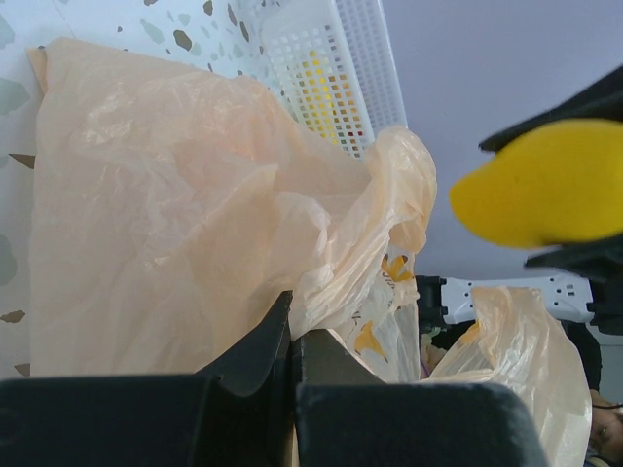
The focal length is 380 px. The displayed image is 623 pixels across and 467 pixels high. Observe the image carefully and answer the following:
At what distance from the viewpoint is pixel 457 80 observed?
68.7cm

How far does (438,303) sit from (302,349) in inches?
21.03

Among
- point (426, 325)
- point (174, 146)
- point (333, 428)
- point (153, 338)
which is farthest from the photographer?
point (426, 325)

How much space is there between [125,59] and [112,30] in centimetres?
4.8

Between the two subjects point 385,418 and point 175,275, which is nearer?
point 385,418

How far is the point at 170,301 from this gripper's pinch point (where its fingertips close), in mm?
74

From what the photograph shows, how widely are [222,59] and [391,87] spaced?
372mm

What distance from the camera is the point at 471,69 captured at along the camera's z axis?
0.671 m

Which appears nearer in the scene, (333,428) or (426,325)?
(333,428)

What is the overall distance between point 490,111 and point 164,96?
64.2 cm

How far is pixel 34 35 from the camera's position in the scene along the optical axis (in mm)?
207

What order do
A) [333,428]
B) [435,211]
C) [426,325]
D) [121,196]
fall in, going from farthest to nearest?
[435,211] > [426,325] > [121,196] > [333,428]

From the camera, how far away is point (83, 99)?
0.687 feet

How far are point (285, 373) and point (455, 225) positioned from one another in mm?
852

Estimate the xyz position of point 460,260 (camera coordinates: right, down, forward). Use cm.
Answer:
(34.7, 5.7, 91.7)

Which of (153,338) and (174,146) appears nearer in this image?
(153,338)

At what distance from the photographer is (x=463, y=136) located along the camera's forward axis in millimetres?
744

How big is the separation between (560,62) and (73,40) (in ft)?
2.302

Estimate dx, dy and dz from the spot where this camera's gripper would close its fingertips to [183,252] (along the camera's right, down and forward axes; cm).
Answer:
(-5.9, -1.6, 4.2)

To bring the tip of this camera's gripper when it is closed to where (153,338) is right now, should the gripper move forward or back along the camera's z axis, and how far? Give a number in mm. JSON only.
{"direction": "forward", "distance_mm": 33}

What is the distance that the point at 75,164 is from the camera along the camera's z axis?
203 millimetres

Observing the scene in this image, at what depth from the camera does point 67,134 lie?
0.204m

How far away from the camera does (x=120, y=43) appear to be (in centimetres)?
25.8

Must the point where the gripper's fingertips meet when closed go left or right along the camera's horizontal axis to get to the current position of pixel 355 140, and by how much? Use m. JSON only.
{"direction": "right", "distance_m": 0.056}

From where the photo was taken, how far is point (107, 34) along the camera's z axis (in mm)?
250

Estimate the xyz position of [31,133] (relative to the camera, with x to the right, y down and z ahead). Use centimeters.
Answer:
(-15.4, -5.5, 20.1)

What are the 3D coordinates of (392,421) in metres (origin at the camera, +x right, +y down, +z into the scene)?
(0.006, 0.015, 0.031)
